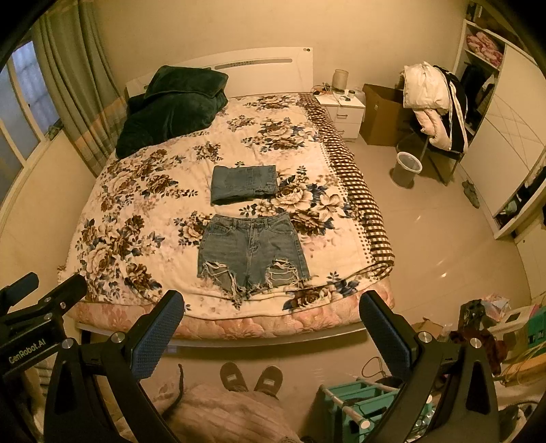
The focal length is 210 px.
- the spot at pixel [334, 150] depth estimate: 120 centimeters.
- distance from the spot at pixel [321, 250] to the spot at pixel [277, 335]: 39 centimeters.
- distance from camera to the spot at pixel [238, 359]: 106 centimeters.
- nearest to cam (the spot at pixel [233, 92]|the spot at pixel [196, 119]): The spot at pixel [196, 119].
- true distance the spot at pixel [334, 150] to the spot at pixel [238, 359]: 140 centimeters.
- the spot at pixel [321, 250] distance from lens: 86 centimeters.
- depth to the spot at pixel [277, 335]: 75 centimeters.
